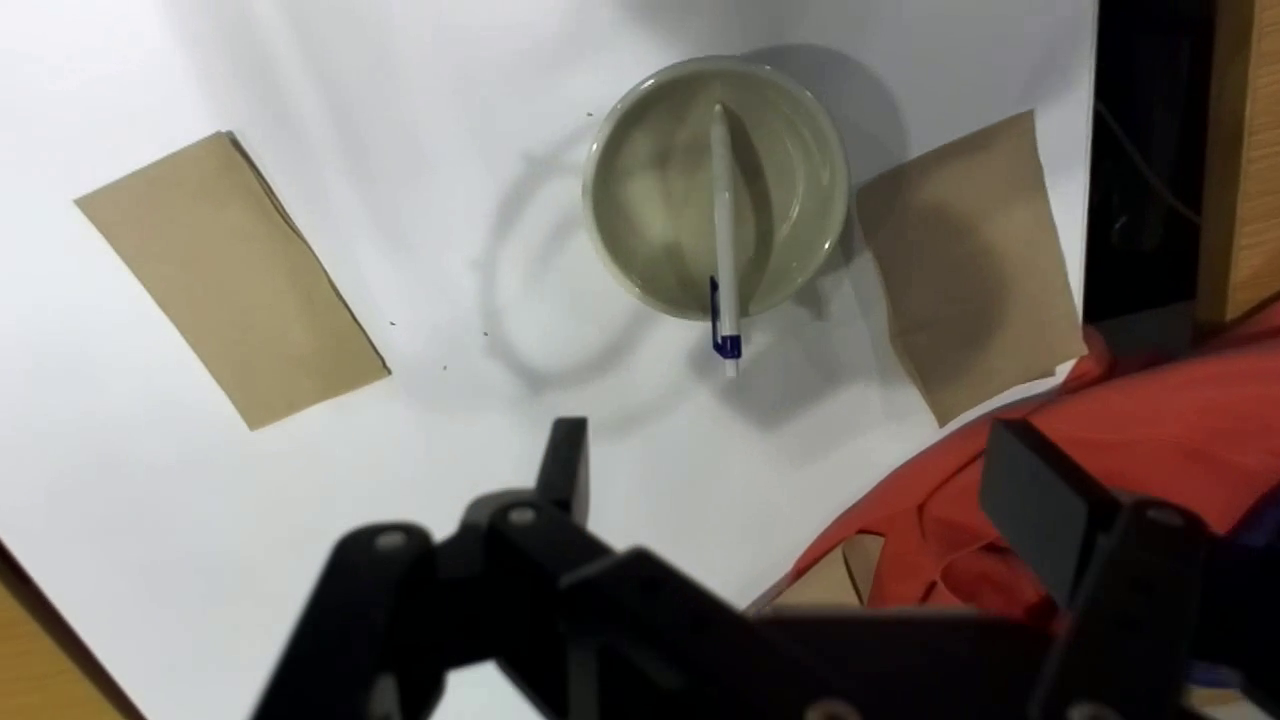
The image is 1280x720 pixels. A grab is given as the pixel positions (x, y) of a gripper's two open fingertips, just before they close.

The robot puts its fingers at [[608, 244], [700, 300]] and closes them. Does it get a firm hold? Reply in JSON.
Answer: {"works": false, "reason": "too_narrow"}

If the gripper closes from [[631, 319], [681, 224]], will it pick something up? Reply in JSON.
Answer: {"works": true}

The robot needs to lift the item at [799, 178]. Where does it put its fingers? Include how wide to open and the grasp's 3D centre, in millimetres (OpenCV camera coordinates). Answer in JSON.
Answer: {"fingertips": [[691, 192], [839, 116]], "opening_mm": 90, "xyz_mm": [65, -116, 408]}

